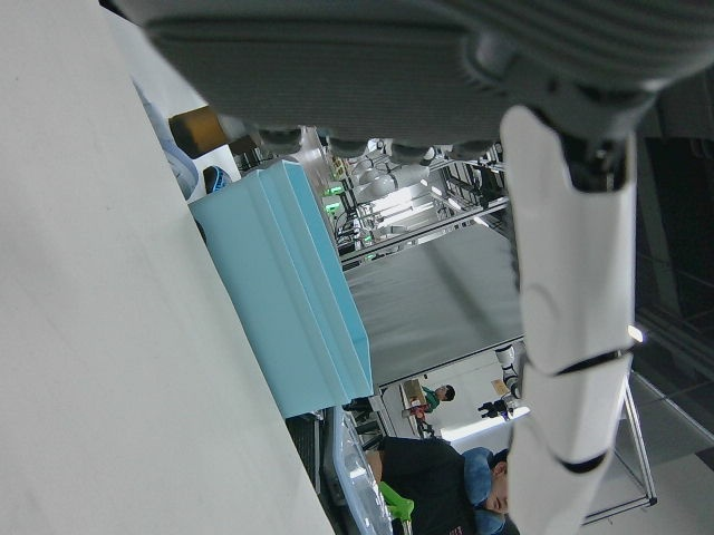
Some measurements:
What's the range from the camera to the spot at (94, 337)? 34.3cm
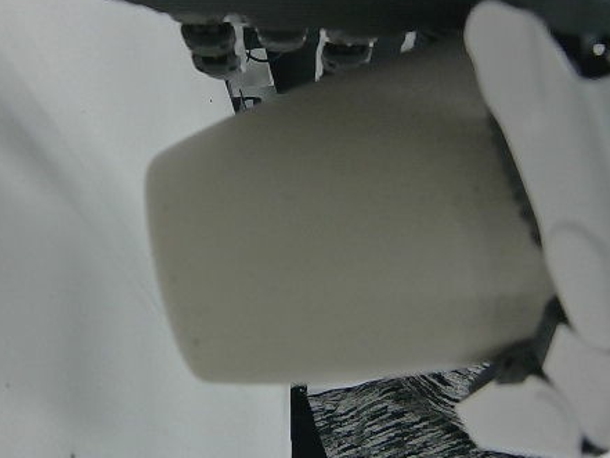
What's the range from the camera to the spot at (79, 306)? 38.3cm
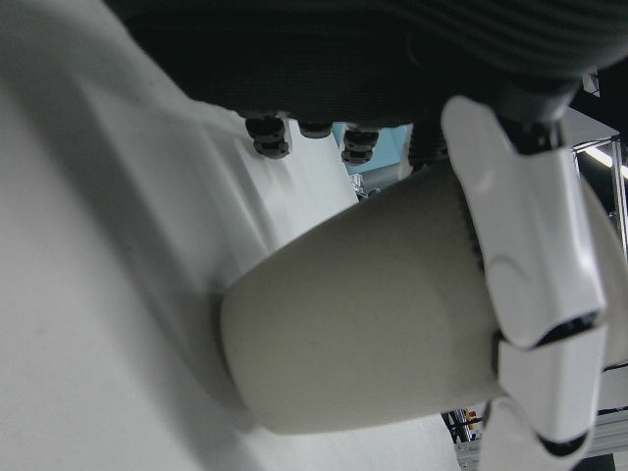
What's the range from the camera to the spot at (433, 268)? 10.4cm
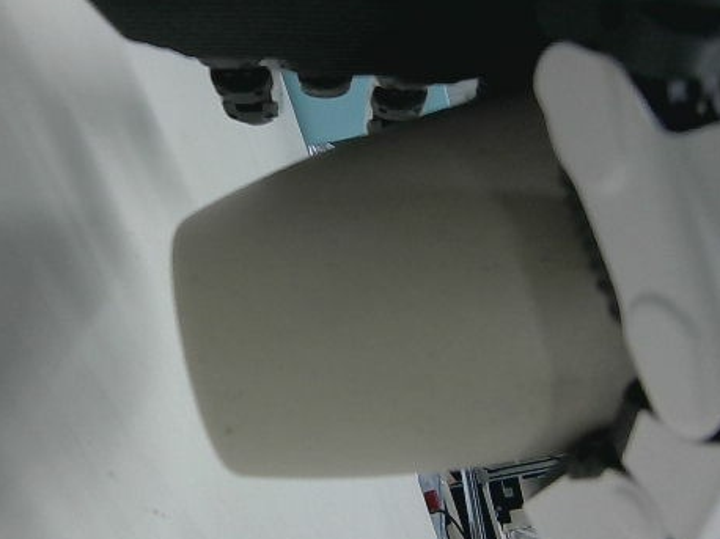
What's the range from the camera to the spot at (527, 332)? 10.7cm
